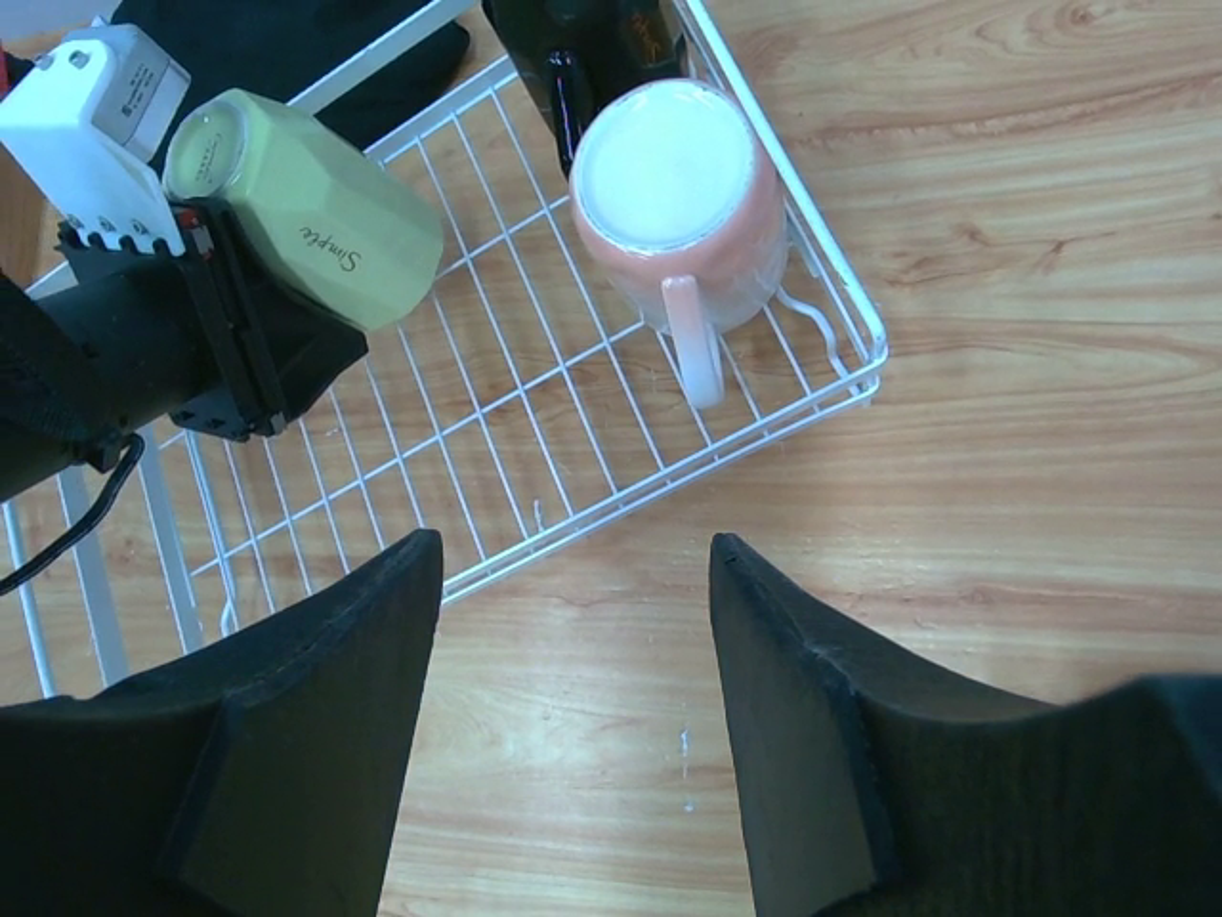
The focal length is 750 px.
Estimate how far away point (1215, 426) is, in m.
0.337
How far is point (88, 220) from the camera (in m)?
0.282
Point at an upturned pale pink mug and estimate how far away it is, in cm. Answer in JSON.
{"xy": [673, 191], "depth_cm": 28.6}
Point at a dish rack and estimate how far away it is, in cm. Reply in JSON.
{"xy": [478, 440], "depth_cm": 44.7}
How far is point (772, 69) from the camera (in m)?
0.423
